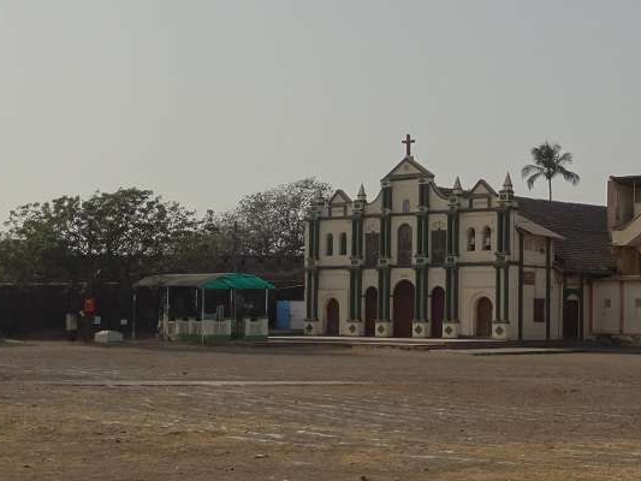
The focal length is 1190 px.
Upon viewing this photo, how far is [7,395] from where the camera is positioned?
19.8 metres

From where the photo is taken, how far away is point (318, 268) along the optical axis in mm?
60345

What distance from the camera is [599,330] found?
184 feet

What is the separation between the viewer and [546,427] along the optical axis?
16.1m

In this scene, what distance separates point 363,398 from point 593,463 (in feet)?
27.6

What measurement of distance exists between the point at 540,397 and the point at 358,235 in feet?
122

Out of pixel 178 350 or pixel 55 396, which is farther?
pixel 178 350

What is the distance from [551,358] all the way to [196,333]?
15.6 meters

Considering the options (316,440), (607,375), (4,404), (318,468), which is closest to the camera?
(318,468)

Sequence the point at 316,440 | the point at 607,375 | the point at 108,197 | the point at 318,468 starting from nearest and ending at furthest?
the point at 318,468 < the point at 316,440 < the point at 607,375 < the point at 108,197

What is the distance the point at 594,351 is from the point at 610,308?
7.65 metres

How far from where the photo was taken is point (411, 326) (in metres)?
56.4

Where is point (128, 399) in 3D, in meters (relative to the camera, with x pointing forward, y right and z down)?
(19.21, -3.11, 2.57)

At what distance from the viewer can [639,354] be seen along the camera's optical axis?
45763 millimetres

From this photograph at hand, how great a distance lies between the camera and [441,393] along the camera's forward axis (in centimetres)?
2199

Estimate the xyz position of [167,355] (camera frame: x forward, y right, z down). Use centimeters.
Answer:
(3699, -475, 357)

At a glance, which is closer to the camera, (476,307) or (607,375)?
(607,375)

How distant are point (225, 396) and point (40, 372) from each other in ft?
25.1

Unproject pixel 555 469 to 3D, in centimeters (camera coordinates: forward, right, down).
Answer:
(1160, 228, 223)

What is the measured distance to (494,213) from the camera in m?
53.5

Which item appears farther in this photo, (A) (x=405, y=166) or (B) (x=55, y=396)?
(A) (x=405, y=166)

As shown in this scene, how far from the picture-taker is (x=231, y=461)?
11977 millimetres

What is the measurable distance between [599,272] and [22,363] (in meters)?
34.3
